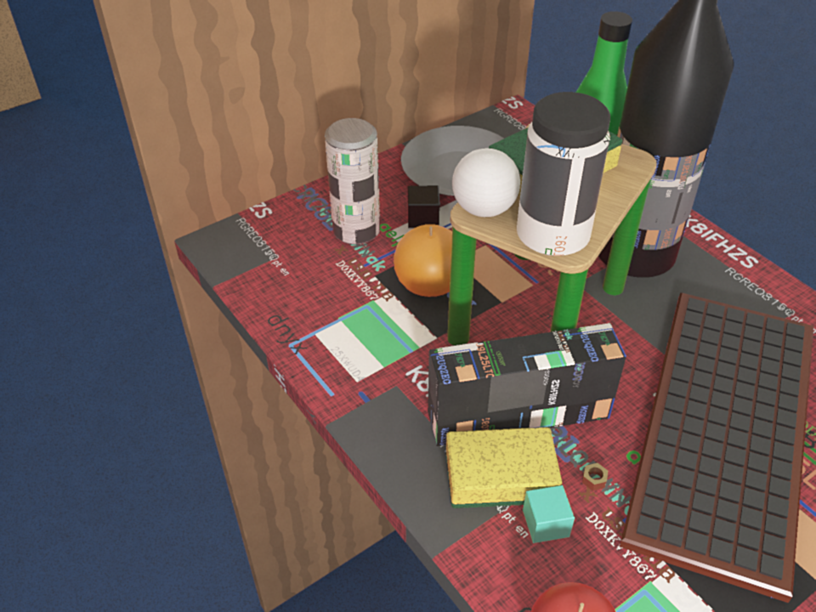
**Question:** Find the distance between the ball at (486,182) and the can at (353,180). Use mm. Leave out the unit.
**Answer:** 228

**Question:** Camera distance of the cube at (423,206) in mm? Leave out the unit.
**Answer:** 945

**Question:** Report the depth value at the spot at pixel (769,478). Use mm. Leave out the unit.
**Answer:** 721

